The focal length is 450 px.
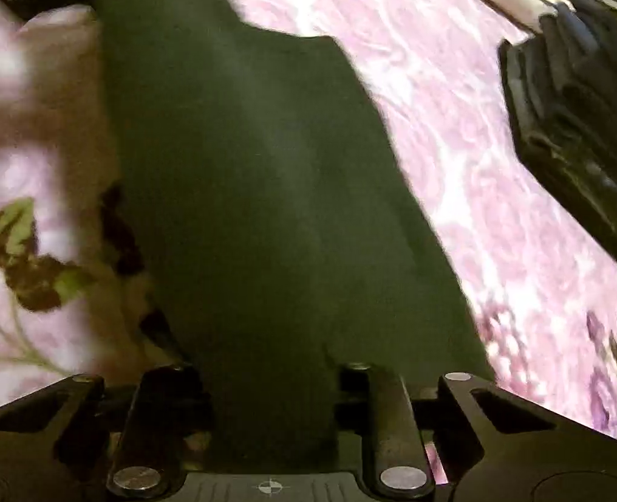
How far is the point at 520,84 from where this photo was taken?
0.493m

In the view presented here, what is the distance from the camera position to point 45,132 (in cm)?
21.1

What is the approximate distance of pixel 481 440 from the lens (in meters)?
0.066

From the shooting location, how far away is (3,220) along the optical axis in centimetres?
18.5

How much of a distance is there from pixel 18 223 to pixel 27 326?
0.052 m

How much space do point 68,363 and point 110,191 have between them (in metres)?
0.092

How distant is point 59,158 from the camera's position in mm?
211

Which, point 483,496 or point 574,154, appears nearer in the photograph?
point 483,496

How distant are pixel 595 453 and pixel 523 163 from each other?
449mm

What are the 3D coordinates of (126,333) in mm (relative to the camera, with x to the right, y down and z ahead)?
(-87, 41, 203)

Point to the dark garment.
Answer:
[265,195]

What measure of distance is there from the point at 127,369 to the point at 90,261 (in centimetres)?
5.6

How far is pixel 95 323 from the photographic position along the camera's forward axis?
0.196 meters

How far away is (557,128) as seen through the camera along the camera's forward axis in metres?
0.437

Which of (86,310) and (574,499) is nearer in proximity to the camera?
(574,499)

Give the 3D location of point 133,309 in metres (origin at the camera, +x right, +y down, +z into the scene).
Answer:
(-0.085, 0.029, 0.208)

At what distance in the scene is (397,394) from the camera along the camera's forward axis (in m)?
0.086
